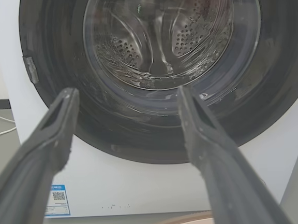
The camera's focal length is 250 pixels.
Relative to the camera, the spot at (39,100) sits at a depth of 471 mm.
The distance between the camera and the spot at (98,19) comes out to 431 mm.
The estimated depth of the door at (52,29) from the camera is 383 mm.
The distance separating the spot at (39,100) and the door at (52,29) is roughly 151 mm.
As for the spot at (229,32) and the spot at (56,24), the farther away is the spot at (229,32).
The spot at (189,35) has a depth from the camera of 493 mm.
